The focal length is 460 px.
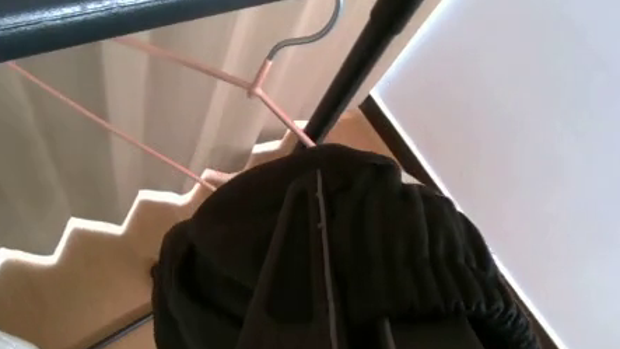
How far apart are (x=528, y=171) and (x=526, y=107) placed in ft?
0.64

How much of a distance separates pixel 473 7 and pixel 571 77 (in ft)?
1.07

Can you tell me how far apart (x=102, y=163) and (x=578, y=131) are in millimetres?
1178

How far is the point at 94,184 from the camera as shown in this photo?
1.05 m

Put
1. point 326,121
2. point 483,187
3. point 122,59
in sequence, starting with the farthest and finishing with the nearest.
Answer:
point 483,187
point 122,59
point 326,121

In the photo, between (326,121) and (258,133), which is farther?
(258,133)

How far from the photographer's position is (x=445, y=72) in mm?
1447

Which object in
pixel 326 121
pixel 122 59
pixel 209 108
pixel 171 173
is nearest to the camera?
pixel 326 121

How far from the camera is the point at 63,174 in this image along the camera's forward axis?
100.0 cm

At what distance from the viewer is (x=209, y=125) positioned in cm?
115.5

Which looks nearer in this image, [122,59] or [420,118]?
[122,59]

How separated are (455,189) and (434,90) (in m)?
0.35

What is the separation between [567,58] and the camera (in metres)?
1.17

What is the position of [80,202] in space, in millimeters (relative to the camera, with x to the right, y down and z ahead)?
(-570, 69, 1122)

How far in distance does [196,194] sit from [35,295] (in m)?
0.51

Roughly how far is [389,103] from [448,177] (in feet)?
1.10

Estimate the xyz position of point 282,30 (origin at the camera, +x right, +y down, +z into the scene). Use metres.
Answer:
(-0.059, -0.304, 0.984)

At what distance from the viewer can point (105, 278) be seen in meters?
1.21

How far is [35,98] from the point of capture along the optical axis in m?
0.76

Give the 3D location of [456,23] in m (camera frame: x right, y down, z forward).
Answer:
(0.425, -0.437, 1.358)

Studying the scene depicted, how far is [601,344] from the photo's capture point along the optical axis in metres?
1.38

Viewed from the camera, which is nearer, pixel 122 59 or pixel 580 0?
pixel 122 59

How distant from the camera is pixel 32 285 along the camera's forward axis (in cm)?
113.8
